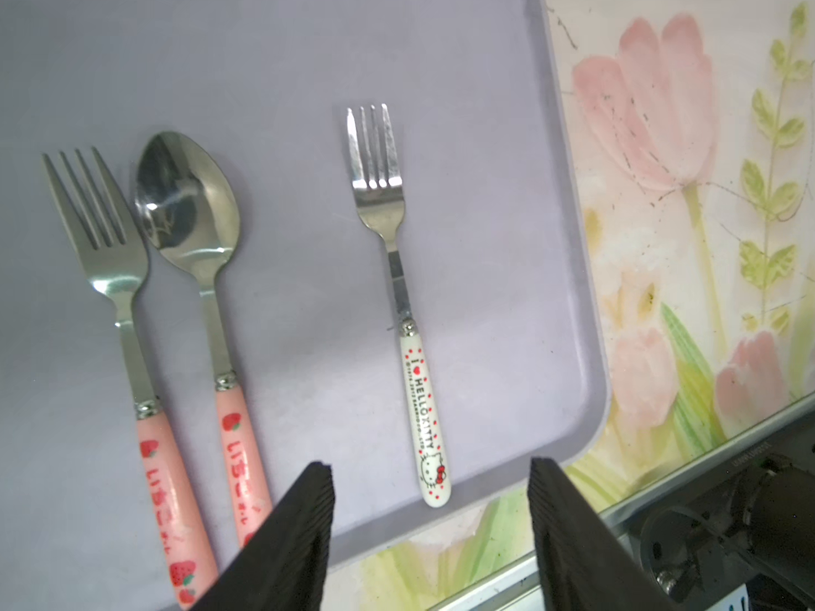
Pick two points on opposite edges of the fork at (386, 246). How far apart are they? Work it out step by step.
Physical size ~ 18.4 cm
Opposite edges: (364, 107), (429, 505)
Size in pixels = sqrt((429 - 364)**2 + (505 - 107)**2) = 403 px
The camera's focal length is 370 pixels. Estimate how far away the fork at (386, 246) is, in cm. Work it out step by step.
Depth = focal length * physical size / size in pixels = 370 * 18.4 / 403 = 16.9 cm
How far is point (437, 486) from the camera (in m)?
0.181
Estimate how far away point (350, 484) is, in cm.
18.2
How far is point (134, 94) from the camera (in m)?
0.153
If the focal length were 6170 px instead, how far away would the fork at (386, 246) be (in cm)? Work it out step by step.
Depth = focal length * physical size / size in pixels = 6170 * 18.4 / 403 = 281.7 cm
